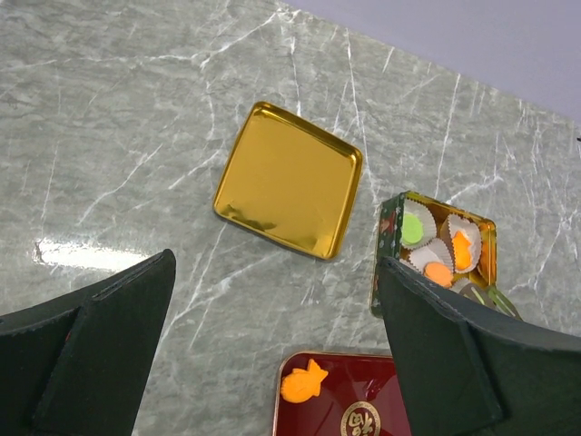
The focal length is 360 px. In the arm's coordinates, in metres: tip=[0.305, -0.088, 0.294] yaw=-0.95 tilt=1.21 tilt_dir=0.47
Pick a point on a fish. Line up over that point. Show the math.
Fish: pixel (301, 385)
Going straight down, the gripper lands at: (190, 303)
Gap right in the picture ~ 0.129 m
Gap up in the picture ~ -0.087 m
Picture right, in the arm's axes = (cos(yaw), sin(yaw)) = (cos(-0.95), sin(-0.95)) = (0.582, -0.813)
Picture up, in the arm's axes = (-sin(yaw), cos(yaw)) = (0.813, 0.582)
Move = gap right * picture right + gap up * picture up = 0.129 * (0.582, -0.813) + (-0.087) * (0.813, 0.582) = (0.004, -0.156) m
Goal = tip + move = (0.305, -0.088) + (0.004, -0.156) = (0.309, -0.244) m
Distance to move = sqrt(0.004**2 + (-0.156)**2) = 0.156 m
Lined up already (within 0.02 m)? 0.156 >= 0.02, so no
